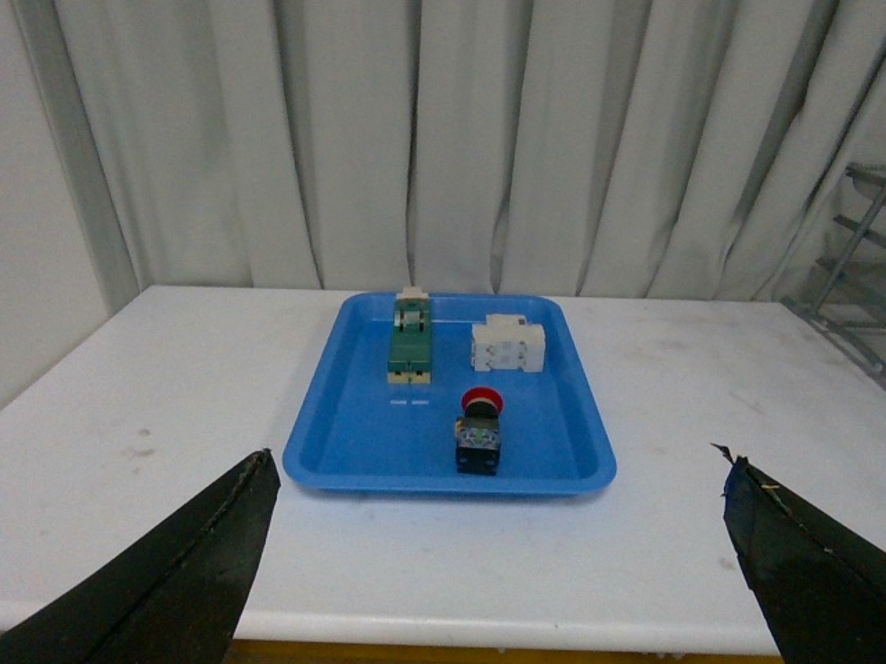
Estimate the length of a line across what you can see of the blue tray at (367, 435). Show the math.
Real span: about 25.9 cm
Opposite edges: (309, 391), (591, 396)
Span in the image = sqrt((591 - 309)^2 + (396 - 391)^2) = 282 px
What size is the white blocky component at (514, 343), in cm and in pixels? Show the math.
Real span: about 7.5 cm
Opposite edges: (472, 343), (544, 343)
Span in the image = 544 - 472 = 72 px
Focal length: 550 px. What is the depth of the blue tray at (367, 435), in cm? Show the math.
Depth = focal length * real span / span in the image = 550 * 25.9 / 282 = 50.5 cm
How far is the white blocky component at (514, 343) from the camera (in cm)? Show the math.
Depth = focal length * real span / span in the image = 550 * 7.5 / 72 = 57.3 cm
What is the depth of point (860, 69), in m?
0.585
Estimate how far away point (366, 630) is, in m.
0.347
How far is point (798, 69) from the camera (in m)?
0.603
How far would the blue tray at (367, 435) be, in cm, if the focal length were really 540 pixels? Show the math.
Depth = focal length * real span / span in the image = 540 * 25.9 / 282 = 49.6 cm
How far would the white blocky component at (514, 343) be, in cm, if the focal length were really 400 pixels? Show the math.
Depth = focal length * real span / span in the image = 400 * 7.5 / 72 = 41.7 cm
